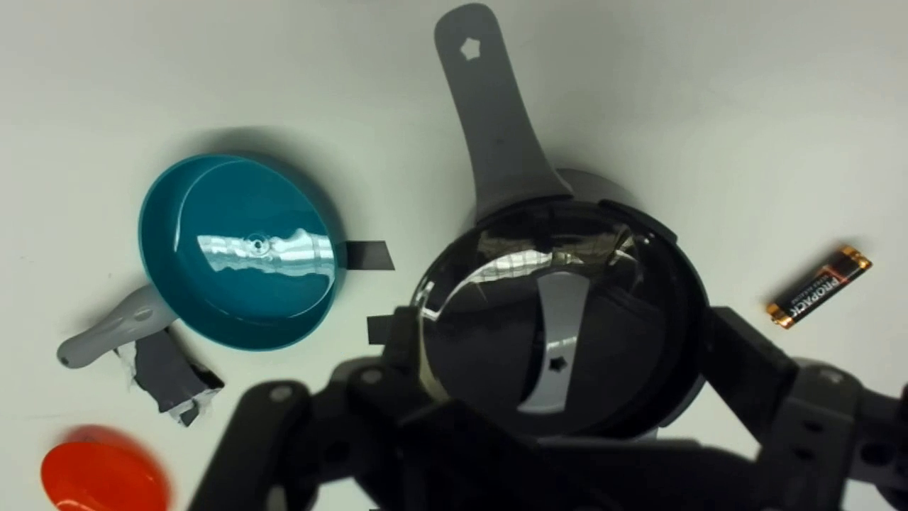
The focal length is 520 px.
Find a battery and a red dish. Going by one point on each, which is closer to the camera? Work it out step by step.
Battery: pixel (820, 287), depth ≈ 25.6 cm
Red dish: pixel (103, 475), depth ≈ 37.9 cm
Depths: 25.6 < 37.9
Closer to the camera: battery
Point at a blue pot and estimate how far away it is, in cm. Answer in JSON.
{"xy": [248, 283], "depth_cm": 31.4}
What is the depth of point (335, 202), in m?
0.29
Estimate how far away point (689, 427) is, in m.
0.31
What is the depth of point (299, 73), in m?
0.27
